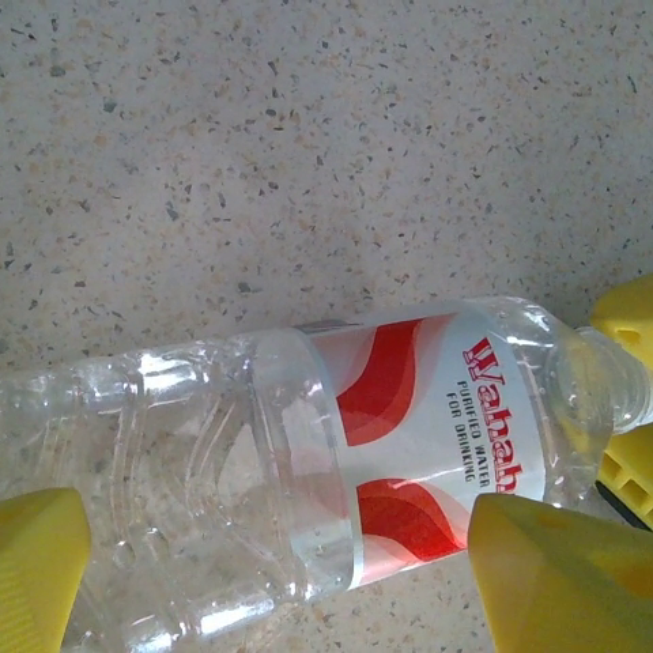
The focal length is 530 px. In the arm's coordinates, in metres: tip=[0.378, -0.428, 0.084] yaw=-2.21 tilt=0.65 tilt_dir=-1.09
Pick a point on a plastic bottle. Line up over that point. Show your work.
Plastic bottle: pixel (513, 397)
Where the gripper would land: (202, 463)
Offset right in the picture ≈ 0.059 m
Offset up in the picture ≈ 0.021 m
Picture right, in the arm's axes = (cos(yaw), sin(yaw)) = (cos(-2.21), sin(-2.21)) = (-0.597, -0.803)
Picture up, in the arm's axes = (-sin(yaw), cos(yaw)) = (0.803, -0.597)
Move = offset right * picture right + offset up * picture up = 0.059 * (-0.597, -0.803) + 0.021 * (0.803, -0.597) = (-0.018, -0.060) m
Goal = tip + move = (0.378, -0.428) + (-0.018, -0.060) = (0.360, -0.488) m
Length of the move = sqrt((-0.018)^2 + (-0.060)^2) = 0.063 m
Lined up already (within 0.02 m)? 0.063 >= 0.02, so no
